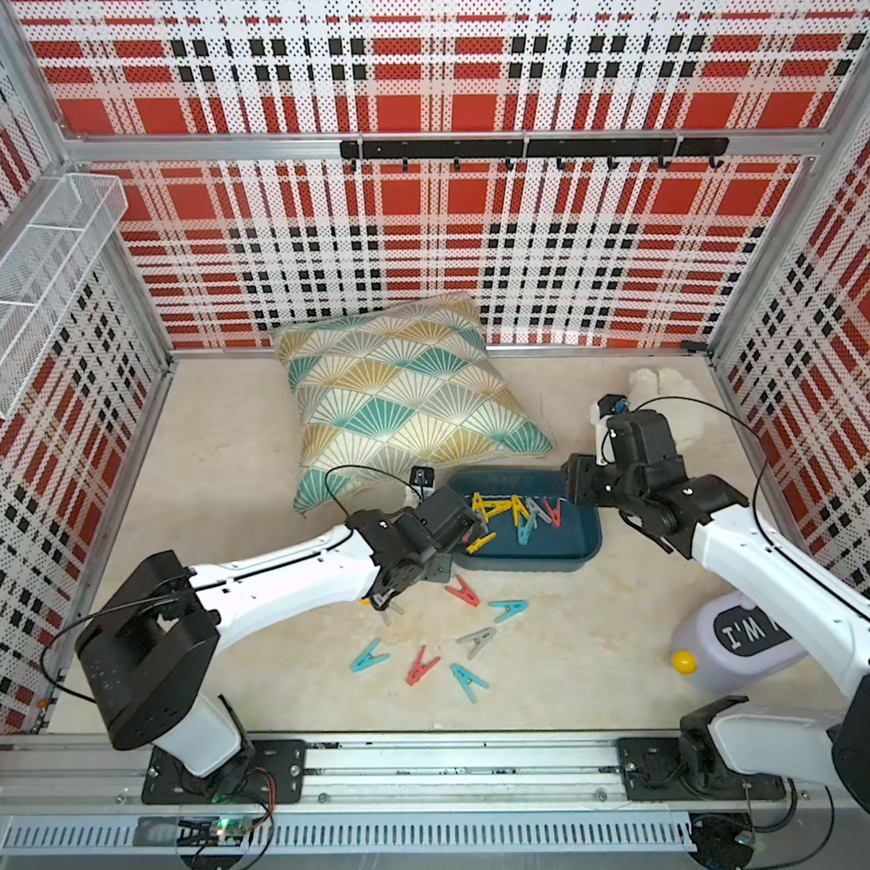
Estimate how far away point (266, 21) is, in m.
0.798
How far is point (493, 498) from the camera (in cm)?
100.5
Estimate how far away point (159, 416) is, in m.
1.151
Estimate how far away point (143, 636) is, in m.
0.473
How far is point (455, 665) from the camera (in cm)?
84.4
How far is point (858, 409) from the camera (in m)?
0.892
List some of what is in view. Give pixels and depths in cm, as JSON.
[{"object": "metal base rail", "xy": [373, 804], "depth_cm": 73.6}]
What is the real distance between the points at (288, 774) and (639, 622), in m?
0.542
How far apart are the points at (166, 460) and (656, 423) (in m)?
0.855
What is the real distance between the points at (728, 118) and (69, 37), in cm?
97.1
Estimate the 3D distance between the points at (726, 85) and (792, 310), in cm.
41.2
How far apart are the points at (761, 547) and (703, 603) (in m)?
0.314
